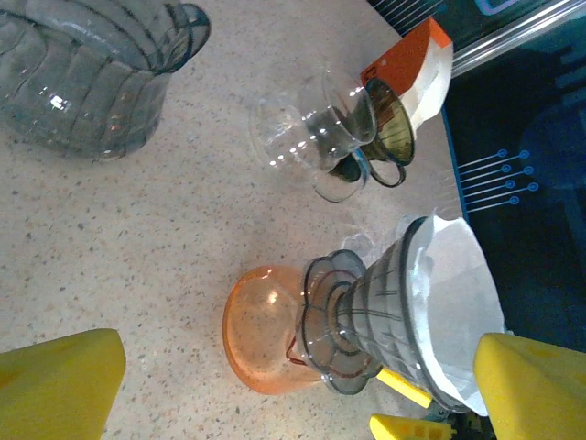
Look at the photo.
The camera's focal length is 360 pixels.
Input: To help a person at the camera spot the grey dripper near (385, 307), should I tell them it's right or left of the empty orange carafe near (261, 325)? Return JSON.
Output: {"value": "right"}
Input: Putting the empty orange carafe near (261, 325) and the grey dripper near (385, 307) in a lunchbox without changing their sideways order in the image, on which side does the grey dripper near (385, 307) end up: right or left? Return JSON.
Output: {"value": "right"}
